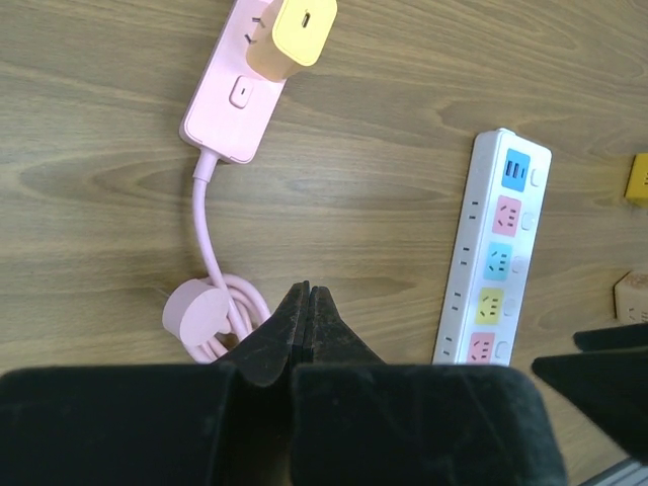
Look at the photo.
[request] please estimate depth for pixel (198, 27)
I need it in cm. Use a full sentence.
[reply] The distance from the camera to pixel (198, 27) is 23.9 centimeters.
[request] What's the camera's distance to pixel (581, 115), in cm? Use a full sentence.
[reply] Pixel (581, 115) has a depth from the camera of 44.4 centimeters.
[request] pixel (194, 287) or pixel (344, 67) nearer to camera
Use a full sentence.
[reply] Checking pixel (194, 287) against pixel (344, 67), the one with less depth is pixel (194, 287).
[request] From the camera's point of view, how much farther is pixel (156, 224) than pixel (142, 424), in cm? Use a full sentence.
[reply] Subtracting the depth of pixel (142, 424) from that of pixel (156, 224) gives 21.1 centimeters.
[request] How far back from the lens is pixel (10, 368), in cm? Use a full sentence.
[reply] The depth of pixel (10, 368) is 21.6 centimeters.
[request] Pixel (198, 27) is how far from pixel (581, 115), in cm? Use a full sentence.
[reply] A straight line from pixel (581, 115) to pixel (198, 27) would be 42.0 centimeters long.
